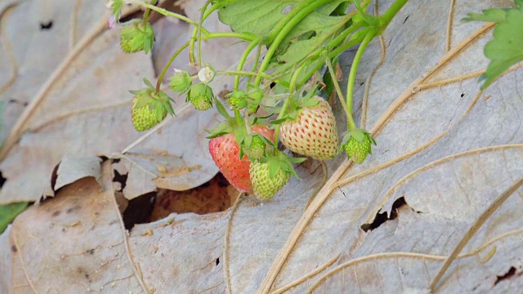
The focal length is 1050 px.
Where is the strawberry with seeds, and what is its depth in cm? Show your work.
Position in the image: (232, 158)
Opposite edges: (229, 181), (244, 126)
Size in the image = √((244 − 229)² + (181 − 126)²) = 57 px
Real size ≈ 2.6 cm
Depth = focal length × real size / size in the image = 1050 × 2.6 / 57 = 47.9 cm
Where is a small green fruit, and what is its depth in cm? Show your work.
Position in the image: (145, 114)
Opposite edges: (131, 110), (162, 120)
Size in the image = √((162 − 131)² + (120 − 110)²) = 33 px
Real size ≈ 1.5 cm
Depth = focal length × real size / size in the image = 1050 × 1.5 / 33 = 47.7 cm
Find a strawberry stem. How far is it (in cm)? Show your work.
Position in the image: (354, 77)
Opposite edges: (349, 130), (368, 31)
Size in the image = √((368 − 349)² + (130 − 31)²) = 101 px
Real size ≈ 4.5 cm
Depth = focal length × real size / size in the image = 1050 × 4.5 / 101 = 46.8 cm
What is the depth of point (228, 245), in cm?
47.6
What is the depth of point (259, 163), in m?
0.466
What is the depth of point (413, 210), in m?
0.413
